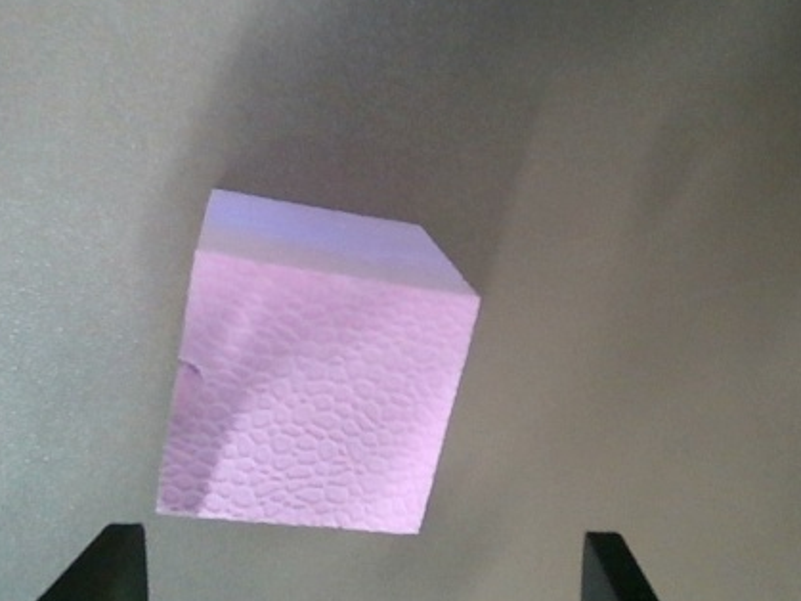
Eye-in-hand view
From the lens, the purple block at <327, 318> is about 15 cm away.
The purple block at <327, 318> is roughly 6 cm across.
